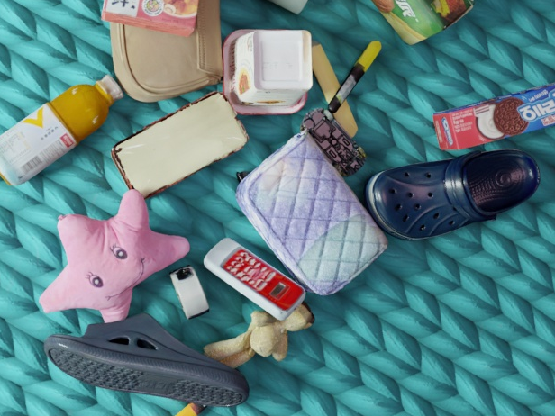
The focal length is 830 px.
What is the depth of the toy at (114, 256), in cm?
105.0
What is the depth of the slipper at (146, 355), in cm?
106.2
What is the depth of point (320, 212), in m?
1.059
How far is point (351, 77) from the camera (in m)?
1.135
